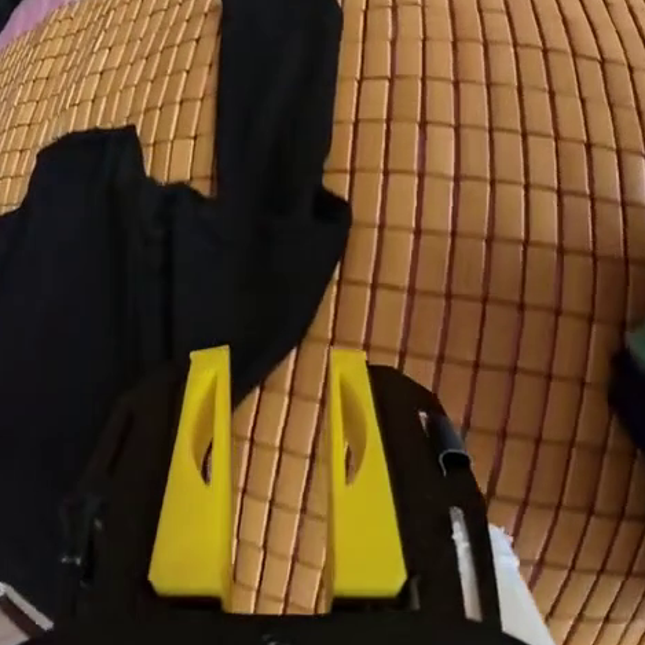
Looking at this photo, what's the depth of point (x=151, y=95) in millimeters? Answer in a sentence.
The depth is 351 millimeters.
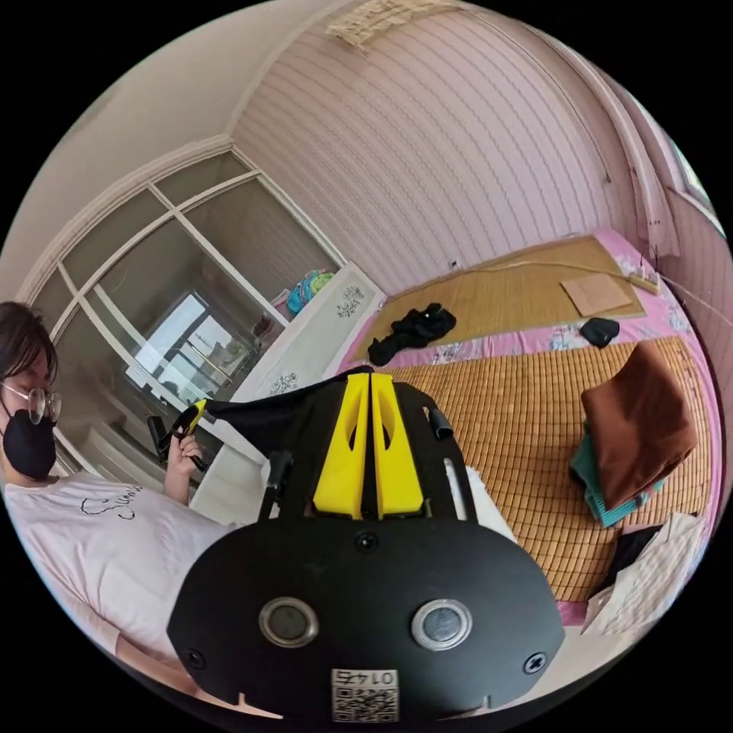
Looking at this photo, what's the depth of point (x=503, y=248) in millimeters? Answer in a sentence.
The depth is 1374 millimeters.
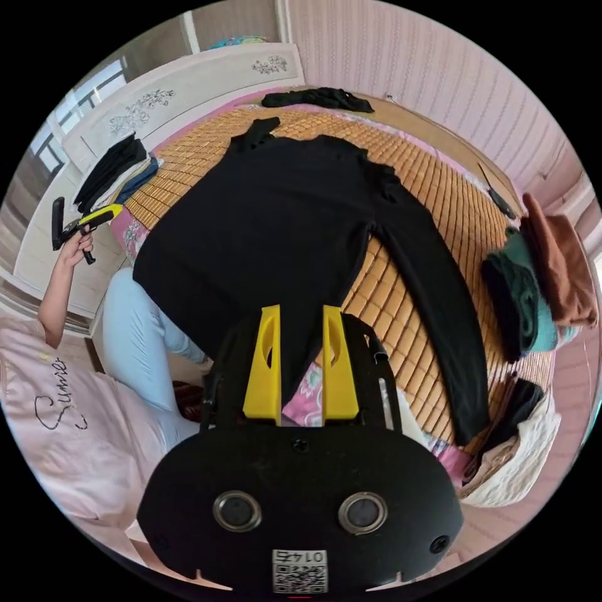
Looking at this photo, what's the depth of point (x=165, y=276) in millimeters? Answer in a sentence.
The depth is 315 millimeters.
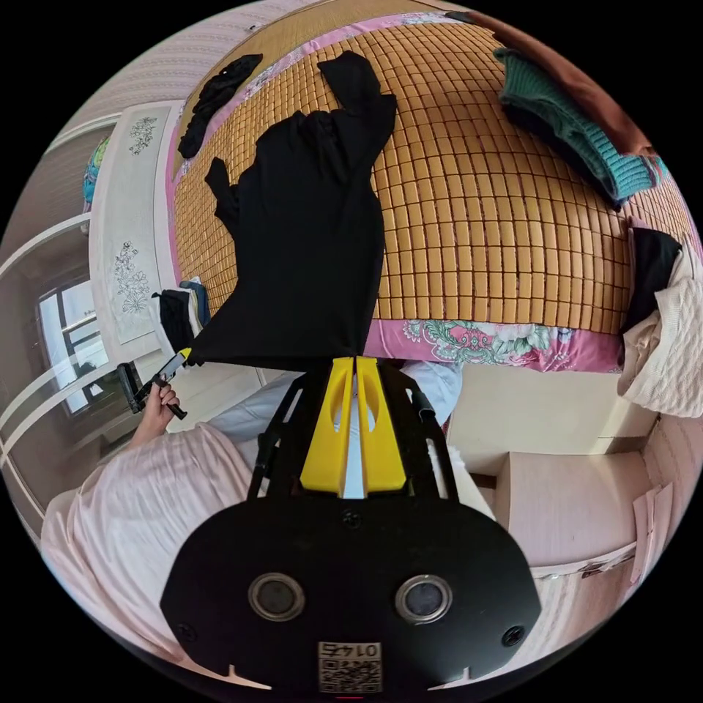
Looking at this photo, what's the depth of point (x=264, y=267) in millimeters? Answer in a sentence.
The depth is 502 millimeters.
